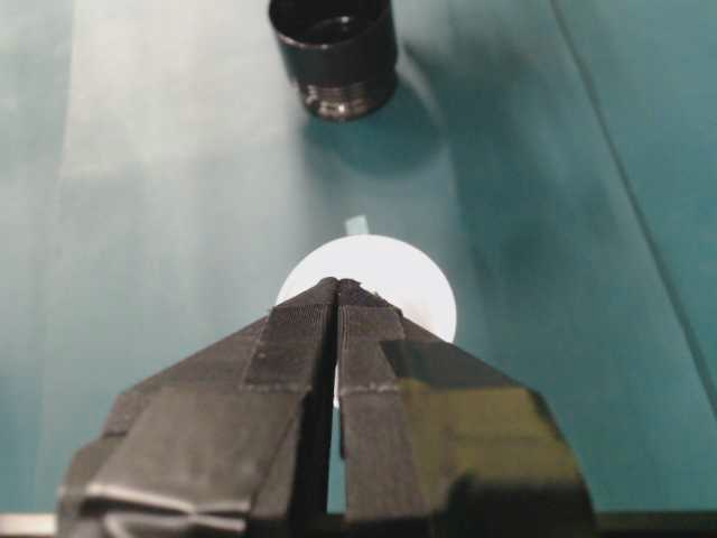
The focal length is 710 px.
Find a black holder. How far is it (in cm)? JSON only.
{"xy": [334, 50], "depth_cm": 38.5}
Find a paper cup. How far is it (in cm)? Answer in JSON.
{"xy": [420, 297], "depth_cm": 31.4}
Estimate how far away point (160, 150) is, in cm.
45.5
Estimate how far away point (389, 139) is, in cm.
43.2
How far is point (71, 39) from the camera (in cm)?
52.1
